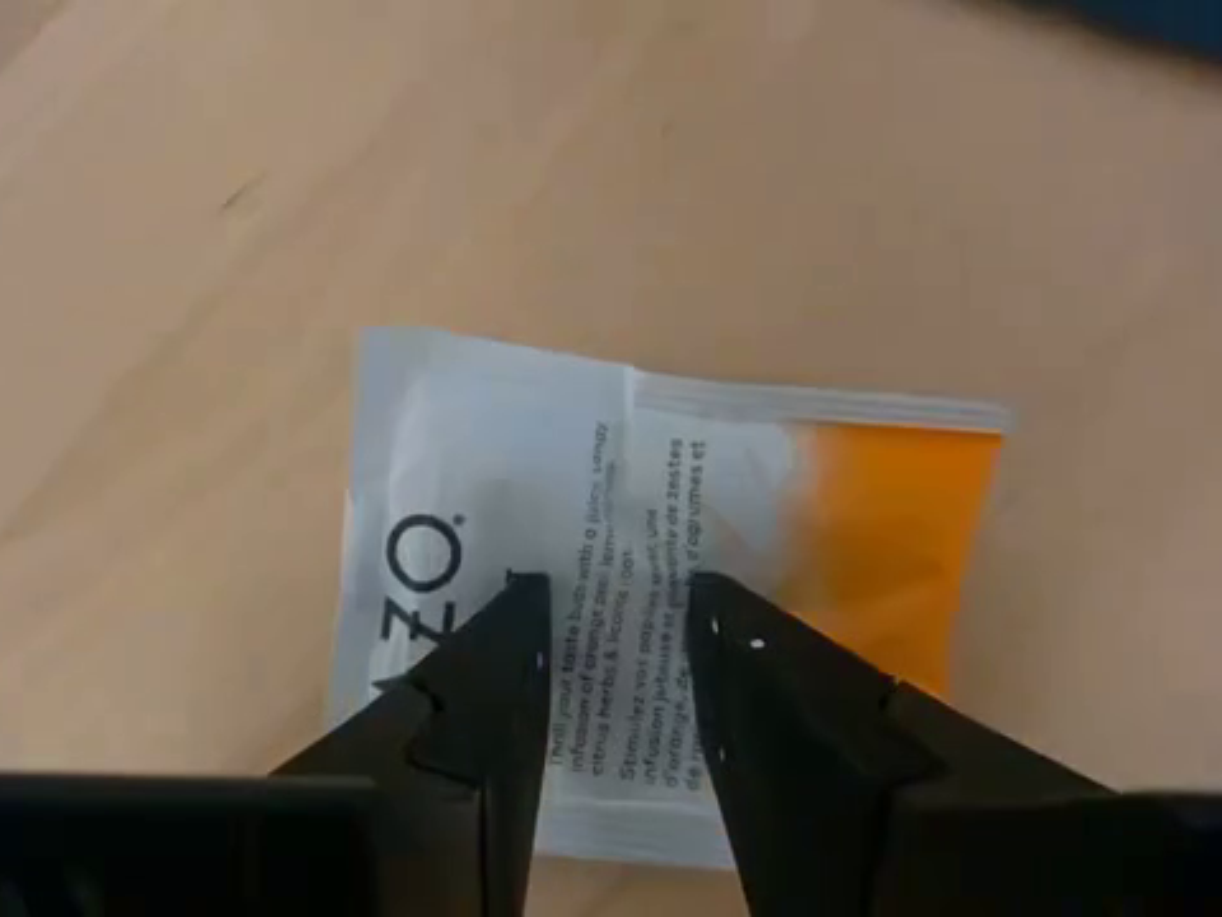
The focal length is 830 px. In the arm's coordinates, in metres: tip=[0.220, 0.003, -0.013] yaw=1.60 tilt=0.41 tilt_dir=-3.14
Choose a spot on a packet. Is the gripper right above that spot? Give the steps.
Packet: pixel (459, 485)
Spot straight below the gripper: (595, 610)
Gap right in the image ≈ -0.018 m
Gap up in the image ≈ 0.017 m
Image right, in the arm's axes = (cos(yaw), sin(yaw)) = (cos(1.60), sin(1.60)) = (-0.029, 1.000)
Image up, in the arm's axes = (-sin(yaw), cos(yaw)) = (-1.000, -0.029)
Move = gap right * image right + gap up * image up = -0.018 * (-0.029, 1.000) + 0.017 * (-1.000, -0.029) = (-0.016, -0.018) m
Target = tip + move = (0.220, 0.003) + (-0.016, -0.018) = (0.204, -0.015) m
Length of the move = sqrt((-0.016)^2 + (-0.018)^2) = 0.024 m
Lined up (within 0.02 m)? 0.024 >= 0.02, so no
